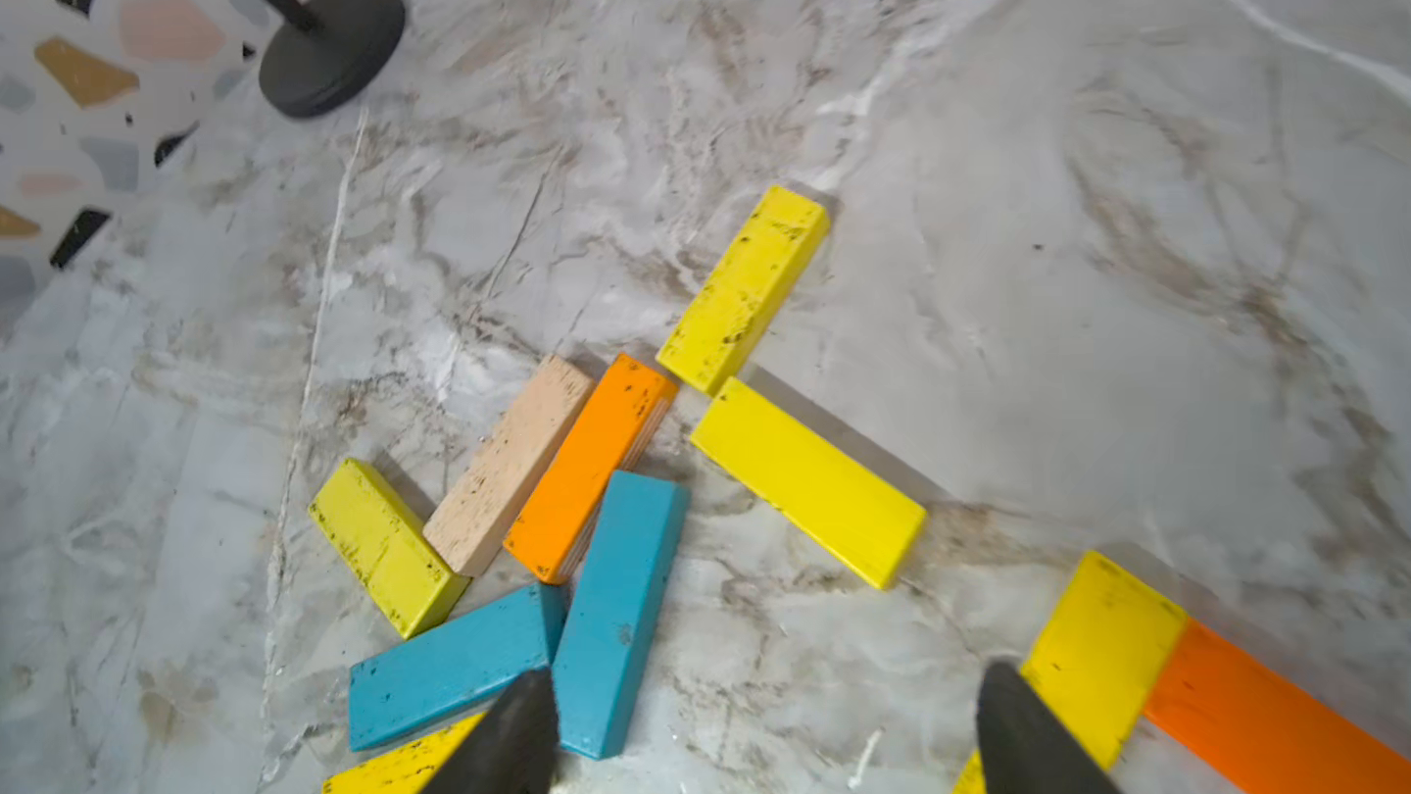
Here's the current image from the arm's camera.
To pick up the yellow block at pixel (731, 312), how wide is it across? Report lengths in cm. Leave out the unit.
3.2
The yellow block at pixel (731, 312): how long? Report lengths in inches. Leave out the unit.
3.5
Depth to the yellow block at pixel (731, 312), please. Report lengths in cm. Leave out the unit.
27.2
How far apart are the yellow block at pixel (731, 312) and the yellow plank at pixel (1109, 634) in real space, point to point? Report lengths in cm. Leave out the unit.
16.6
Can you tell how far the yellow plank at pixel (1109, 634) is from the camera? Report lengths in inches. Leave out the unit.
7.5
